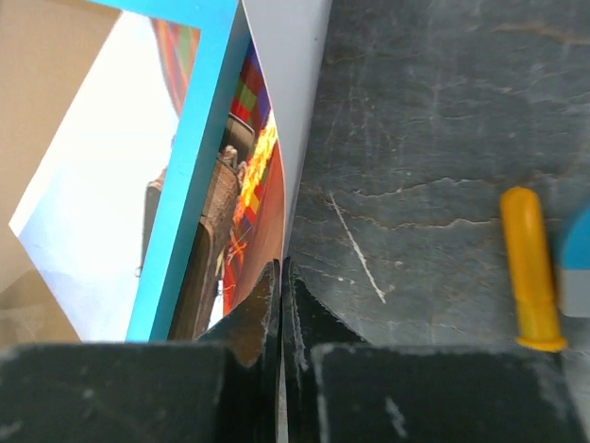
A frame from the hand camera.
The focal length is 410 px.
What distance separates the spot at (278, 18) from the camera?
about 17.2 centimetres
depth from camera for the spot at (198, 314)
about 26.7 centimetres
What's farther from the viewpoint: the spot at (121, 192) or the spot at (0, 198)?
the spot at (0, 198)
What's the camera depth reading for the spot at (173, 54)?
about 26.9 centimetres
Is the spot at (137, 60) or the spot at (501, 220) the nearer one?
the spot at (501, 220)
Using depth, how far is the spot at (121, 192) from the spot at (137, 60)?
about 9.4 centimetres
